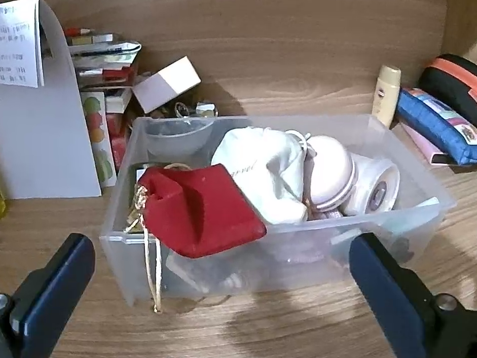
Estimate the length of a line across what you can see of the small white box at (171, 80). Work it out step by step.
Physical size ≈ 7.2 cm
Endpoints: (137, 101), (194, 68)
Size in pixels = √((194 − 137)² + (101 − 68)²) = 66 px
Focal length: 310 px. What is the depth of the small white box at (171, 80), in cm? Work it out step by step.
Distance = focal length × physical size / size in pixels = 310 × 7.2 / 66 = 33.8 cm
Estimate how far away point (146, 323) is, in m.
0.19
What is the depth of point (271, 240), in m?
0.18
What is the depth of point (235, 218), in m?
0.17
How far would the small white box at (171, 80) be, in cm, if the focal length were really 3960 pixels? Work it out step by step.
Distance = focal length × physical size / size in pixels = 3960 × 7.2 / 66 = 432.0 cm
